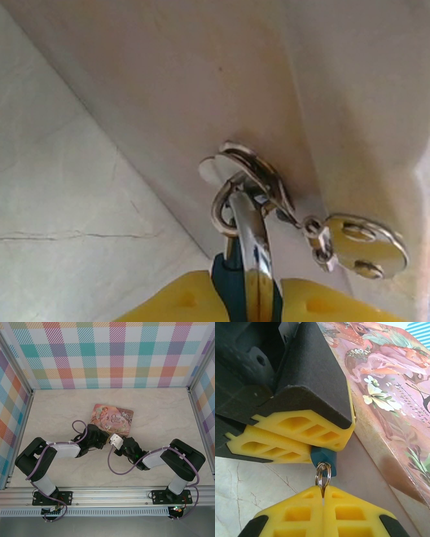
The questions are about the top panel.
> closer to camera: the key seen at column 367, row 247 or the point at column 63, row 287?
key seen at column 367, row 247
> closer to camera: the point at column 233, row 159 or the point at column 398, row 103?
point at column 398, row 103
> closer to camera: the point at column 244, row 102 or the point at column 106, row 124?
point at column 244, row 102
